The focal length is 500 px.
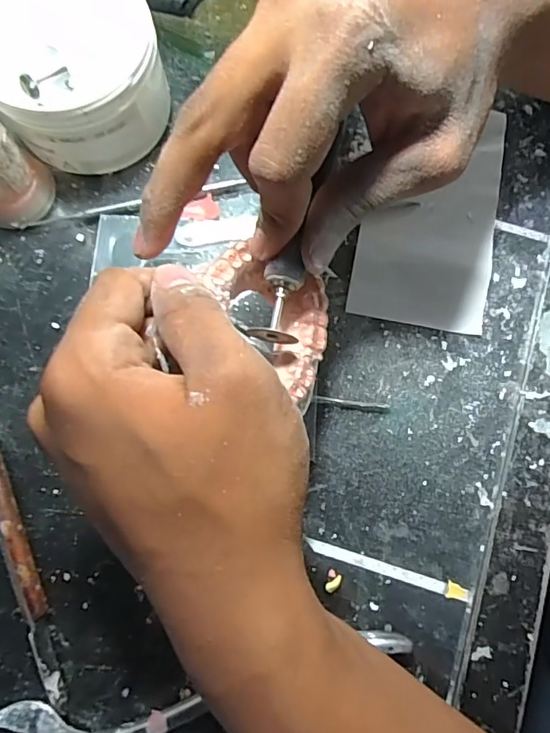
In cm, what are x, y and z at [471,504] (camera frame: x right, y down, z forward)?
(10.1, 7.0, 25.7)

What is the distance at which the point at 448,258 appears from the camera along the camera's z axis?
0.899 ft

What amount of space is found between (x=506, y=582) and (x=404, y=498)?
6.4 centimetres

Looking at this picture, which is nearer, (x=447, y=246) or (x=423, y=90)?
(x=423, y=90)

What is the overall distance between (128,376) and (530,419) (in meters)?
0.218

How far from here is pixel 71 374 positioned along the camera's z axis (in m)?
0.145

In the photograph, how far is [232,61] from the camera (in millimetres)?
158

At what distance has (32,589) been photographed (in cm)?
24.3

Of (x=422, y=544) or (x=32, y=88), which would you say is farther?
(x=32, y=88)

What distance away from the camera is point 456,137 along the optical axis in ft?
0.567

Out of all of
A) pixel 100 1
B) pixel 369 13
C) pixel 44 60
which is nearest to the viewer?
pixel 369 13

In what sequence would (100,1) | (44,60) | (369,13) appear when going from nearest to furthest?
(369,13) < (100,1) < (44,60)

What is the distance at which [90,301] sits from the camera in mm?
163

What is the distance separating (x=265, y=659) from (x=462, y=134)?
0.183 m

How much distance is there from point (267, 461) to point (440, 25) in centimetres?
14.9

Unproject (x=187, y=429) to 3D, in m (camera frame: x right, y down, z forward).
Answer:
(-0.025, 0.017, 0.140)

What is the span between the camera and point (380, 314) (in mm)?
273

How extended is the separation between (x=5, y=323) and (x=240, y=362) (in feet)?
0.620

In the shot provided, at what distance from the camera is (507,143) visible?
0.951 feet

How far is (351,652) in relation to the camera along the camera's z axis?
6.86 inches

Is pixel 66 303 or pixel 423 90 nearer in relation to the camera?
pixel 423 90

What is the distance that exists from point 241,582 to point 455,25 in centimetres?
18.8

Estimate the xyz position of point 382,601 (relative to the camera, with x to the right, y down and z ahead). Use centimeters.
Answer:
(5.3, 11.5, 25.0)
